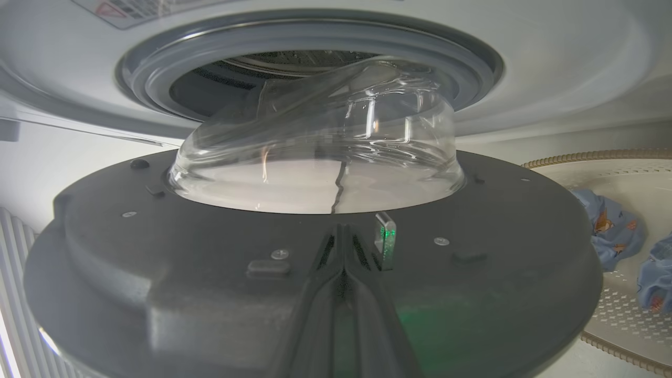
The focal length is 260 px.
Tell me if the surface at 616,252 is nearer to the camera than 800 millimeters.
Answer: Yes
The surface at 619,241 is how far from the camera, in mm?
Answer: 338 millimeters
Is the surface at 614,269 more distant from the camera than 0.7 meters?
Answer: No
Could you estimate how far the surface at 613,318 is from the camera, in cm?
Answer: 32.5 centimeters
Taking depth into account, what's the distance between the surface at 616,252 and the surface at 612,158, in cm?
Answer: 14.7 centimeters
